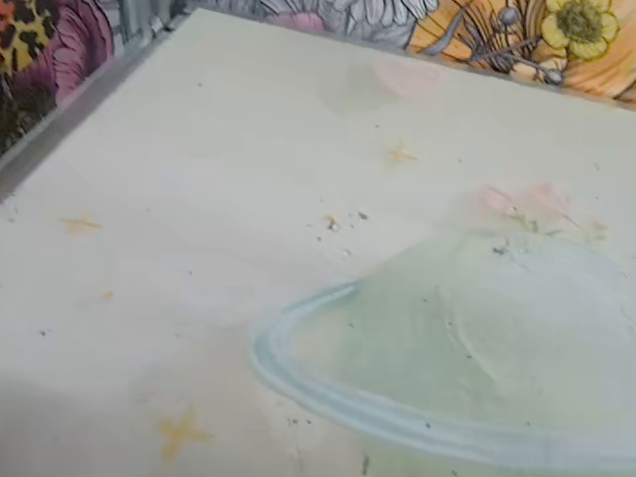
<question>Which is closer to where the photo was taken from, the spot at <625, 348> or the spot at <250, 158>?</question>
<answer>The spot at <625, 348></answer>
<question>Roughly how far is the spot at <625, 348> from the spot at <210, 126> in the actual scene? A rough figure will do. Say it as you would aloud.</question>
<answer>Twenty-eight centimetres</answer>
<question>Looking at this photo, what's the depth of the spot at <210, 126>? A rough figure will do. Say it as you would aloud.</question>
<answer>Forty-four centimetres</answer>
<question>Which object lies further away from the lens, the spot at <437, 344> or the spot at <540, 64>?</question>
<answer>The spot at <540, 64></answer>
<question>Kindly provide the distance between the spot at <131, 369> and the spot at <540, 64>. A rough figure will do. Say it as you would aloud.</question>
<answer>Forty centimetres</answer>
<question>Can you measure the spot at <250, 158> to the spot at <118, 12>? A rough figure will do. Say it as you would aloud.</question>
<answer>Twenty-three centimetres</answer>
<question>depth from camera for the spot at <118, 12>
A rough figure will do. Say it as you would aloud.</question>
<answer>Fifty-six centimetres</answer>
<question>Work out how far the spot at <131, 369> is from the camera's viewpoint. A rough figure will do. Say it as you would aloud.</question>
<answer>Thirty-one centimetres</answer>
